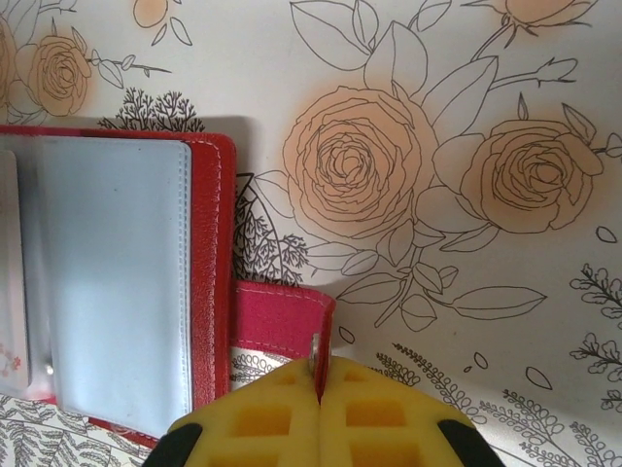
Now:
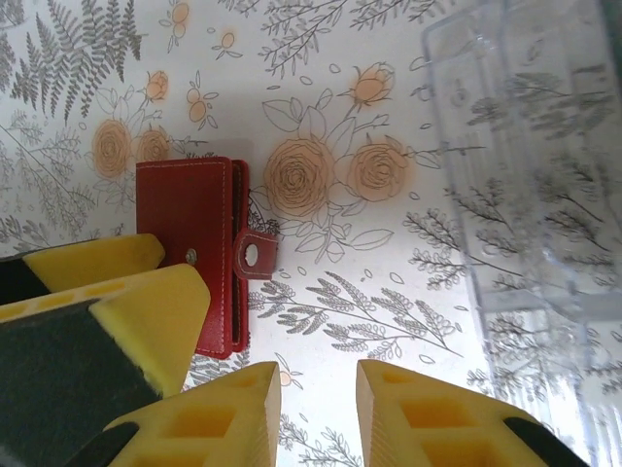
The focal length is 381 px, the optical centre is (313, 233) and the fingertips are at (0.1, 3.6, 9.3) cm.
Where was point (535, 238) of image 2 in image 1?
out of view
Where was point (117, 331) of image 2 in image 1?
out of view
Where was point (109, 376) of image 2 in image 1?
out of view
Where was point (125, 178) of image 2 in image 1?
[8, 121]
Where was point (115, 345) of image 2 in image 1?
out of view
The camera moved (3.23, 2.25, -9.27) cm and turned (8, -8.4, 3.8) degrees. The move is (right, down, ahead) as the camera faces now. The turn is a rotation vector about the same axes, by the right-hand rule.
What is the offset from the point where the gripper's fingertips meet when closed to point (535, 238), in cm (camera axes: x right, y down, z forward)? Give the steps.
Same point in image 1: out of view, so can't triangulate
Depth by eye ≈ 14.4 cm
Right of the camera = (x - centre x) × depth / focal length = (535 - 313) × 14.4 / 381 = 8.4 cm
Down from the camera = (y - centre y) × depth / focal length = (238 - 233) × 14.4 / 381 = 0.2 cm
Offset = (right, down, depth) - fingertips = (8.4, 0.2, 14.4) - (0.1, 3.6, 9.3) = (8.3, -3.4, 5.1) cm
Would the fingertips close on that exact spot? no
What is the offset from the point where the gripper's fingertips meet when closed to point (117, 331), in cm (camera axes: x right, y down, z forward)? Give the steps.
Same point in image 1: out of view, so can't triangulate
Depth by eye ≈ 9.3 cm
Right of the camera = (x - centre x) × depth / focal length = (117 - 313) × 9.3 / 381 = -4.8 cm
Down from the camera = (y - centre y) × depth / focal length = (331 - 233) × 9.3 / 381 = 2.4 cm
Offset = (right, down, depth) - fingertips = (-4.8, 2.4, 9.3) - (0.1, 3.6, 9.3) = (-4.9, -1.2, 0.0) cm
Would the fingertips close on that exact spot? maybe
